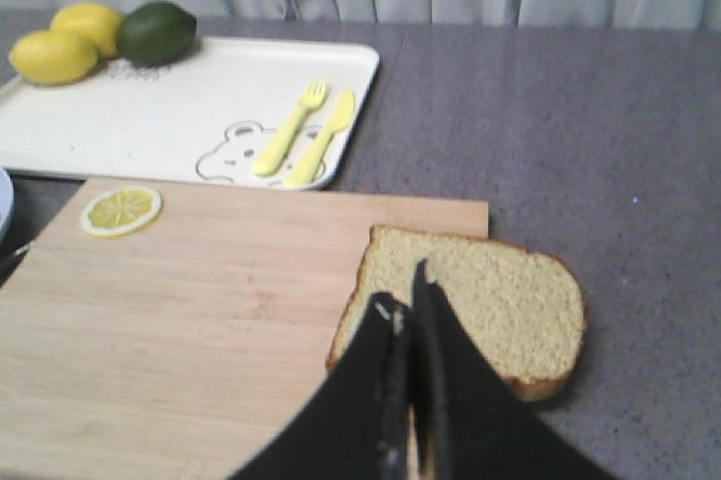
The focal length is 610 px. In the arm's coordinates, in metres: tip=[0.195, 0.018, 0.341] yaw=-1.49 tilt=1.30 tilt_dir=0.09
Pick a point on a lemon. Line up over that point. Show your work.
Lemon: at (118, 213)
Where the gripper would land: below the picture
Offset right in the picture: about -0.227 m
Offset up in the picture: about 0.285 m
Picture right, in the arm's axes = (cos(yaw), sin(yaw)) = (cos(-1.49), sin(-1.49)) = (0.081, -0.997)
Picture up, in the arm's axes = (-sin(yaw), cos(yaw)) = (0.997, 0.081)
Move = offset right * picture right + offset up * picture up = -0.227 * (0.081, -0.997) + 0.285 * (0.997, 0.081) = (0.266, 0.249) m
New position = tip + move = (0.195, 0.018) + (0.266, 0.249) = (0.461, 0.267) m
Length of the move = sqrt(0.266^2 + 0.249^2) = 0.364 m
Lined up before moving (within 0.02 m)? 0.364 >= 0.02, so no
